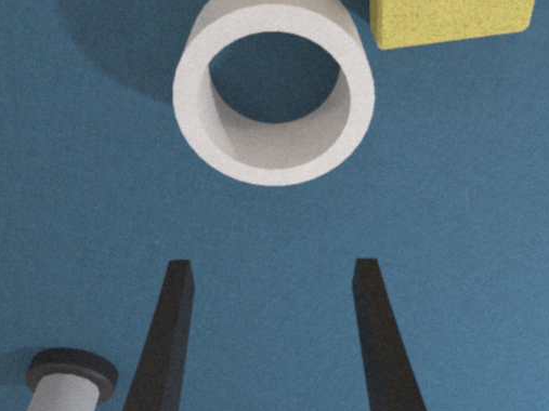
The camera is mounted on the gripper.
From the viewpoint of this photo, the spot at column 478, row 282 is 15.3 in away.
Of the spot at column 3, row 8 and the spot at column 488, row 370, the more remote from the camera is the spot at column 488, row 370.
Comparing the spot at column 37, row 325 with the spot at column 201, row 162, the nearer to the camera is the spot at column 201, row 162.
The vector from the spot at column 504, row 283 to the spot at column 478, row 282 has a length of 0.9 in.
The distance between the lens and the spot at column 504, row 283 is 15.3 in.
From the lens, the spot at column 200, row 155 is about 9.7 in away.
